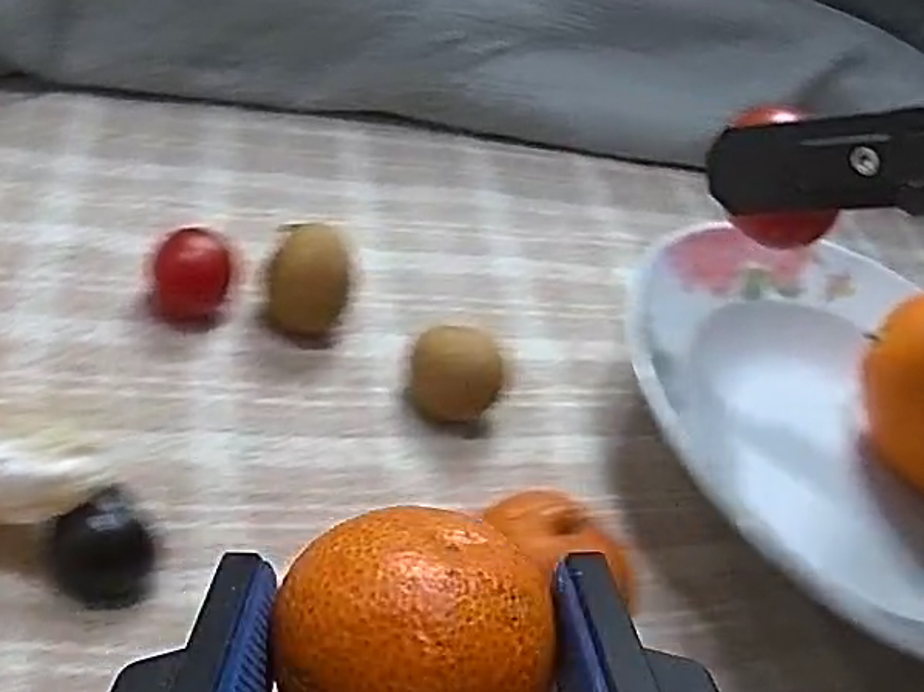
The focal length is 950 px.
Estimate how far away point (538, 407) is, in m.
0.266
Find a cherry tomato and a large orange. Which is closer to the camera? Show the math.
Cherry tomato: at (187, 266), depth ≈ 24.4 cm
Large orange: at (411, 629), depth ≈ 10.5 cm
Compare the depths: 10.5 < 24.4
Closer to the camera: large orange
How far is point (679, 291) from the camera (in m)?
0.278
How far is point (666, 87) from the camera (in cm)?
39.1
